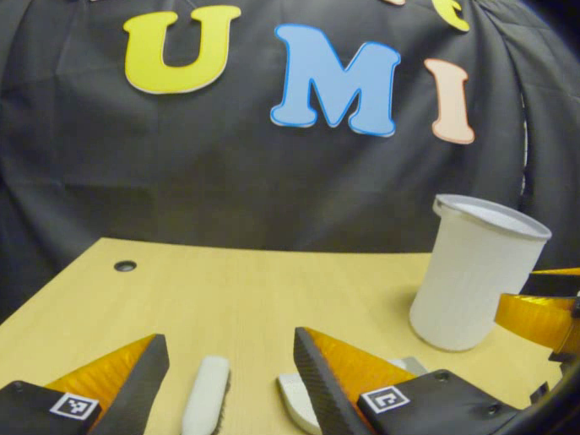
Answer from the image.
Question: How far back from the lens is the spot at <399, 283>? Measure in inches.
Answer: Close to 17.1 inches.

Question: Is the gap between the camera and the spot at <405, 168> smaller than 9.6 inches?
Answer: nope

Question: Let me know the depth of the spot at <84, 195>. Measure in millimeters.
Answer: About 460 millimeters from the camera.

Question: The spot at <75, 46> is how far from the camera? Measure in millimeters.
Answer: 344 millimeters, roughly.

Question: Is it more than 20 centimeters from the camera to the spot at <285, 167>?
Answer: yep

